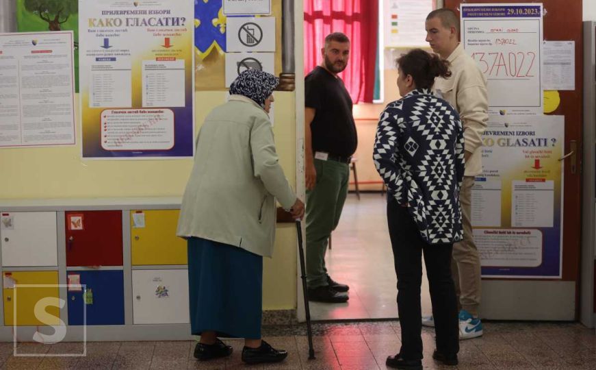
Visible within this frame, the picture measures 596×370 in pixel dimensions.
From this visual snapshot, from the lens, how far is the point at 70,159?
3.99 meters

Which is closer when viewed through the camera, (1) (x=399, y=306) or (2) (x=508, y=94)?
(1) (x=399, y=306)

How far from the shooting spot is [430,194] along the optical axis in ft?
10.1

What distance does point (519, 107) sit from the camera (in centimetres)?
404

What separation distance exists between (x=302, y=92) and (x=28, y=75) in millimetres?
1475

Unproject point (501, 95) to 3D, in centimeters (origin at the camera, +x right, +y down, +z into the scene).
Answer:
(111, -49, 403)

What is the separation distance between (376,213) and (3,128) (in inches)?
230

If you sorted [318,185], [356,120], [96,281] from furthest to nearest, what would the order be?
[356,120], [318,185], [96,281]

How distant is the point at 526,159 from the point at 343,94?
1246 mm

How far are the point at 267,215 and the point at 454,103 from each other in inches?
46.1

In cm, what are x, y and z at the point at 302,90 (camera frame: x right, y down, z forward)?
(2, -51, 399)

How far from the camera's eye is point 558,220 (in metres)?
4.09

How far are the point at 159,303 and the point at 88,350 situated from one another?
0.41 metres

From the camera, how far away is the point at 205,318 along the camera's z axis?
10.7 feet

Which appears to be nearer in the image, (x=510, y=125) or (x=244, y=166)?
(x=244, y=166)

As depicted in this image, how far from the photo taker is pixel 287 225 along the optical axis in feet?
13.2

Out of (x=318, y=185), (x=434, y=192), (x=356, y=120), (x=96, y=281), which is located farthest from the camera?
(x=356, y=120)

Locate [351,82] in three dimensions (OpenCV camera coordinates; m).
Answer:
(0.78, -1.50, 10.80)

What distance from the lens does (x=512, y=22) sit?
4000mm

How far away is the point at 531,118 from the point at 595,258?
828 millimetres

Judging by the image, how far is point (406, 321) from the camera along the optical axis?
3.20 m

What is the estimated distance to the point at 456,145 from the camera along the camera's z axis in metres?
3.26

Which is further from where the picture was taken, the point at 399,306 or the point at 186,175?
the point at 186,175
